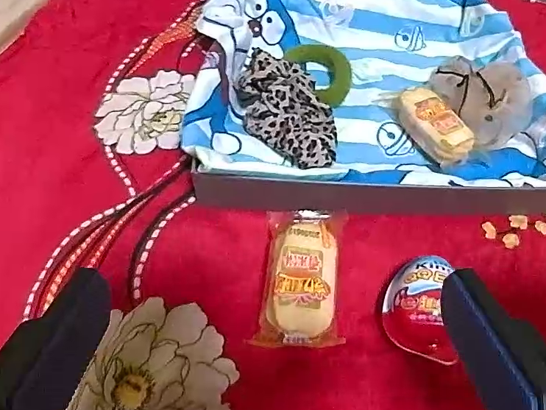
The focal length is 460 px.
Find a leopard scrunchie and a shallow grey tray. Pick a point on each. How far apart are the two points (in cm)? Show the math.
Leopard scrunchie: pixel (288, 115), depth ≈ 33.8 cm
Shallow grey tray: pixel (383, 198), depth ≈ 31.7 cm
Offset across the image ≈ 9.1 cm
Depth offset = 33.8 − 31.7 = 2.1 cm
Distance = √(offset across the image² + depth offset²) = √(9.1² + 2.1²) = 9.3 cm
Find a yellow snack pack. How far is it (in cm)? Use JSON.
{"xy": [435, 126], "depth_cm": 35.4}
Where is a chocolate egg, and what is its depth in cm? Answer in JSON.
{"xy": [416, 307], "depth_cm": 24.8}
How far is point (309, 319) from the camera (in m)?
0.253
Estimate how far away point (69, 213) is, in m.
0.287
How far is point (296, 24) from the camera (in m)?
0.455
